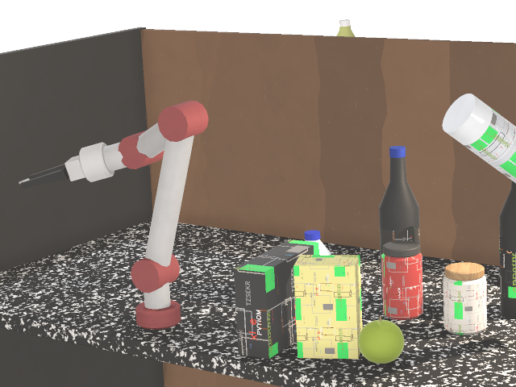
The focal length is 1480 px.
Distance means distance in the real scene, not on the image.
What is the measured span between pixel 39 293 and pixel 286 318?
0.65 m

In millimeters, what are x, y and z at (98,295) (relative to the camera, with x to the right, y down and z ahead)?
(-319, 205, 2968)

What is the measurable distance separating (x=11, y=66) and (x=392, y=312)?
100.6 centimetres

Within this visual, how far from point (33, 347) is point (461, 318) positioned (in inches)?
43.07

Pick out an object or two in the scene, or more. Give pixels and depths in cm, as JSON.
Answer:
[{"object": "jar", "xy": [402, 280], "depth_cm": 269.6}]

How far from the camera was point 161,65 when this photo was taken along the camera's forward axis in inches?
135.98

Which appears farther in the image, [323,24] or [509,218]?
[323,24]

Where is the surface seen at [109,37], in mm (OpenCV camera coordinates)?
(-340, -357, 3383)

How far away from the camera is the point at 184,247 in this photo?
10.816 feet

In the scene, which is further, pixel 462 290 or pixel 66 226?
pixel 66 226

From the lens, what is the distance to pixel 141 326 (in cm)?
274.8

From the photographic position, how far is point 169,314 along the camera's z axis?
2.73 m

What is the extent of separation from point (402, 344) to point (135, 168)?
63.7 centimetres

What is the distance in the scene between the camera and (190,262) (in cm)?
317.6

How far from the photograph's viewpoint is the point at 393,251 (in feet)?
8.83

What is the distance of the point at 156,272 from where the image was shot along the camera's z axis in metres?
2.71

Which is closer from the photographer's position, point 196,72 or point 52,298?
point 52,298

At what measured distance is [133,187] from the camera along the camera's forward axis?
3.50 m
